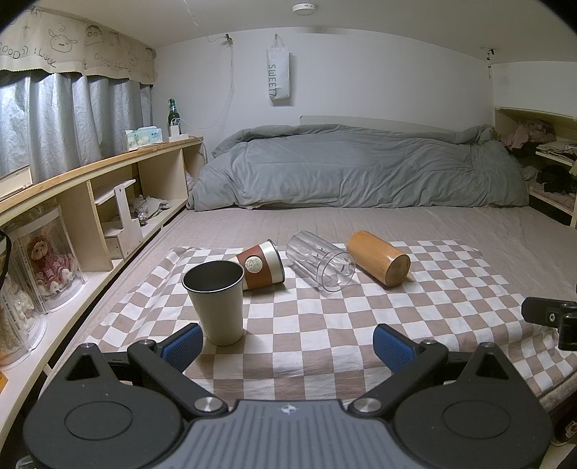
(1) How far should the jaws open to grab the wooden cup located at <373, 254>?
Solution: 0.069 m
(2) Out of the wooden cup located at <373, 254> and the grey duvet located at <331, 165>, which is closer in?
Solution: the wooden cup
